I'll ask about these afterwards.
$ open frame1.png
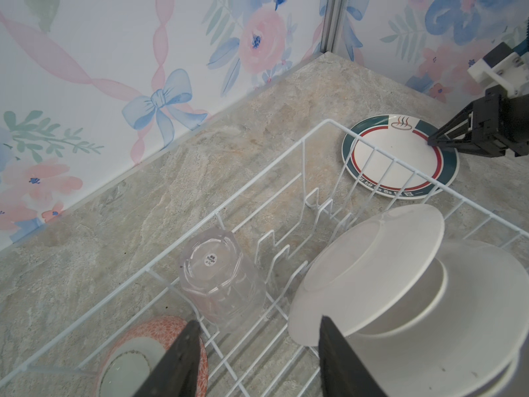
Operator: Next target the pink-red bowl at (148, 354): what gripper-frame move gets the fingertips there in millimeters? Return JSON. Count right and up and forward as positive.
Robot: {"right_mm": -99, "up_mm": -126, "forward_mm": 68}
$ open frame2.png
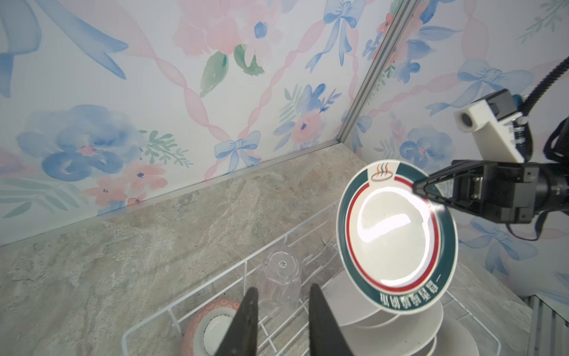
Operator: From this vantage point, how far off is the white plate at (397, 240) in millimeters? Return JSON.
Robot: {"result_mm": 276}
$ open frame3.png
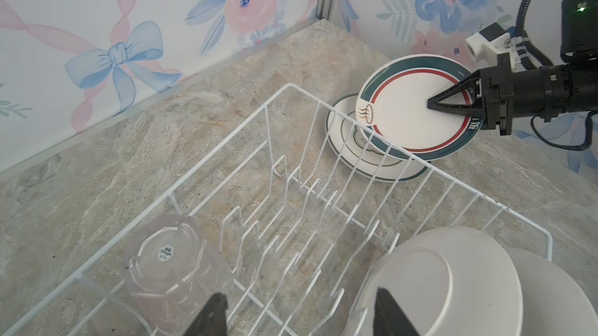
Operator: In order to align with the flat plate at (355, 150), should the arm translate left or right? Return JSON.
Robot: {"result": "right"}
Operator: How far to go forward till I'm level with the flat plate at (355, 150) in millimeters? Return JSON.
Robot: {"result_mm": 341}
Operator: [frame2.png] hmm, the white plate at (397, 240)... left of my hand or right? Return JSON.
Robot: {"result": "right"}
